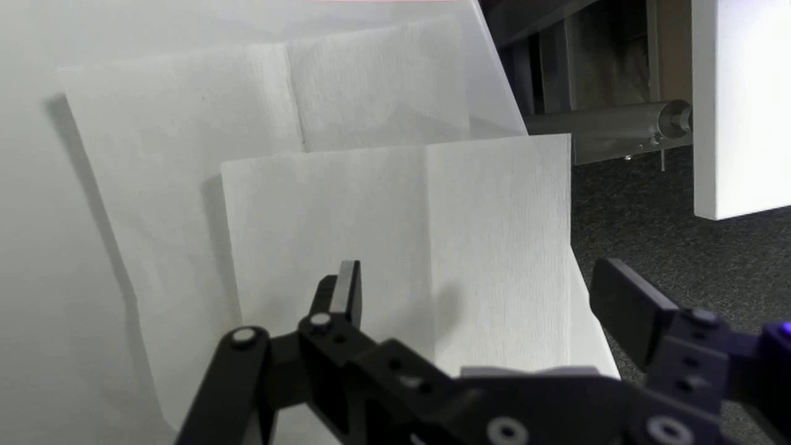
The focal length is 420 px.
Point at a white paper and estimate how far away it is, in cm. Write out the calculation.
Position in the image: (377, 75)
Edge pixels: (294, 94), (464, 78)
Size in the image = sqrt((464 - 294)**2 + (94 - 78)**2) = 171 px
Real size ~ 7.2 cm
Distance from the camera = focal length * real size / size in the image = 420 * 7.2 / 171 = 17.7 cm
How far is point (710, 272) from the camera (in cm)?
120.0
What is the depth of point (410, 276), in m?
0.194
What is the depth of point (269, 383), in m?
0.106
